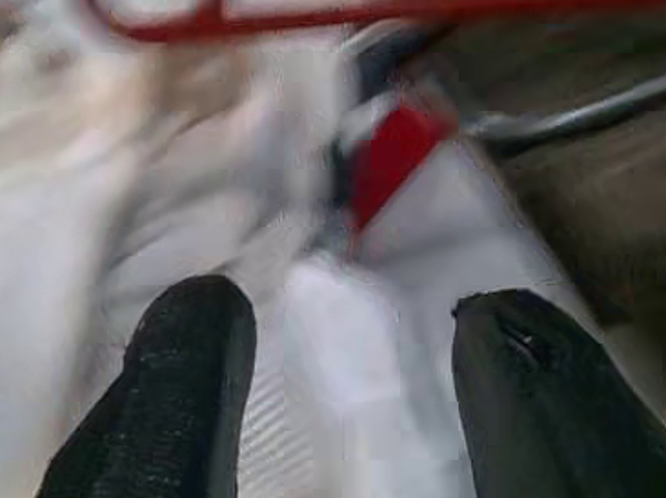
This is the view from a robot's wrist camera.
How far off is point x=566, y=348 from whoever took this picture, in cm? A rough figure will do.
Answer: Estimated at 8 cm.
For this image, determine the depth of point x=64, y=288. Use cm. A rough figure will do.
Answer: Roughly 15 cm.
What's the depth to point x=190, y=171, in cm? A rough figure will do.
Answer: It's 19 cm away.
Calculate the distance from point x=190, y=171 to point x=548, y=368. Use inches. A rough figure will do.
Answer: ~5 in
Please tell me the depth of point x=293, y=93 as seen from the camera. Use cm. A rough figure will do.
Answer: Roughly 21 cm.
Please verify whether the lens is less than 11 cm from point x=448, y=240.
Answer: No.
